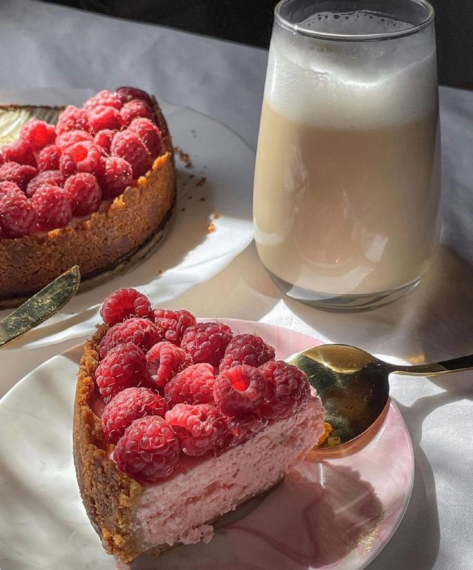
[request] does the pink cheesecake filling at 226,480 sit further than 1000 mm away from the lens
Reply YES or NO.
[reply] NO.
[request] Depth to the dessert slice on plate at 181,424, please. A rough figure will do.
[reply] 39 cm.
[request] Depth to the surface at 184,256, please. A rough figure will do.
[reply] 54 cm.
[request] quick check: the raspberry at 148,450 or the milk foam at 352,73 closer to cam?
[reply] The raspberry.
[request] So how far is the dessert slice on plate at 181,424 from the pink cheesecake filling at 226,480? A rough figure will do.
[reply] 4 cm.
